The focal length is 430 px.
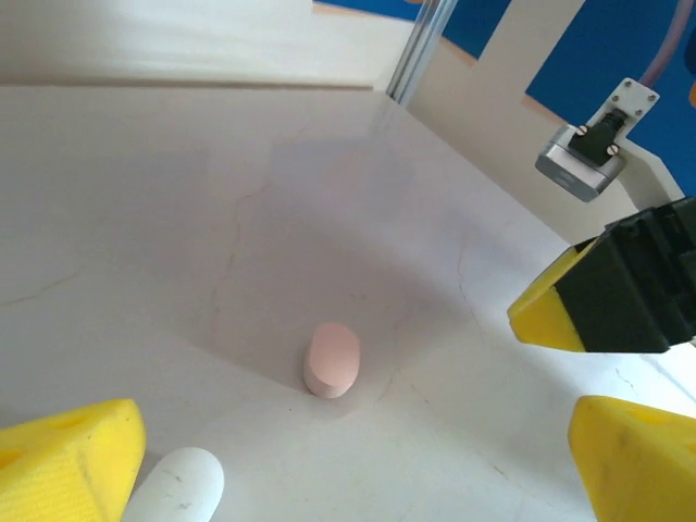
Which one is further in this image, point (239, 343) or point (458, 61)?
point (458, 61)

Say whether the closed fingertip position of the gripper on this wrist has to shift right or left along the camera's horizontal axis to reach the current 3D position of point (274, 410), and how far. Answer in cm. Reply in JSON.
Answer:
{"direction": "left", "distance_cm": 5.4}

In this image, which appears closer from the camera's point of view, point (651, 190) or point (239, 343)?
point (651, 190)

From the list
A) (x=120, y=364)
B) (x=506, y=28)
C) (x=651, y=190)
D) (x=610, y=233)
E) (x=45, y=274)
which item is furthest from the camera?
(x=506, y=28)

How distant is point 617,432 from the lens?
7.8cm

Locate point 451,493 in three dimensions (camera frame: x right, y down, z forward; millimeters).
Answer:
(75, 169, 308)

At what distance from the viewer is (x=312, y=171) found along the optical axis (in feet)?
1.792

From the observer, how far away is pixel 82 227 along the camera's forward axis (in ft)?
1.166

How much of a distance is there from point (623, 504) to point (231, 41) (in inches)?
26.44

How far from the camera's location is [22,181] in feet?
1.204

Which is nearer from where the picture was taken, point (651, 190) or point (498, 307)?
point (651, 190)

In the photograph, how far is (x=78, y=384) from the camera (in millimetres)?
269

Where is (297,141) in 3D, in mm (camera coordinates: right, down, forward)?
(-70, -162, 586)

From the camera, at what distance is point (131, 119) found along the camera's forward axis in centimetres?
48.6

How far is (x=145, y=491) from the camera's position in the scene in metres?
0.220

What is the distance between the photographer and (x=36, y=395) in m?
0.256

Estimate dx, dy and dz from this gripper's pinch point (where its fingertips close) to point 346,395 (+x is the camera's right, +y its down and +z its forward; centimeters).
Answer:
(-0.3, 7.1, 24.0)

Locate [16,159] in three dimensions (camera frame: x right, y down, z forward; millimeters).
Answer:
(-300, -91, 382)

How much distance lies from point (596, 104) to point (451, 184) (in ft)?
0.839

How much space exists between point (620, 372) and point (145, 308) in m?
0.498

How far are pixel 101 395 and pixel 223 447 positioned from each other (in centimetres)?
8.4

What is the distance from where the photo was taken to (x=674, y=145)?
60.0 centimetres

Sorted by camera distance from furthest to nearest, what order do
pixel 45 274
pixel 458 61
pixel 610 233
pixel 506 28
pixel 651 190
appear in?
pixel 458 61
pixel 506 28
pixel 45 274
pixel 651 190
pixel 610 233

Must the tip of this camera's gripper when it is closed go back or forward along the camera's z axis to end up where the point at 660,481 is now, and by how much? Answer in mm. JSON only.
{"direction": "back", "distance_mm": 26}

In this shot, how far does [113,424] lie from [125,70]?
584 millimetres

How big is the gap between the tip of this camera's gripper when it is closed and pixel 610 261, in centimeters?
16.6
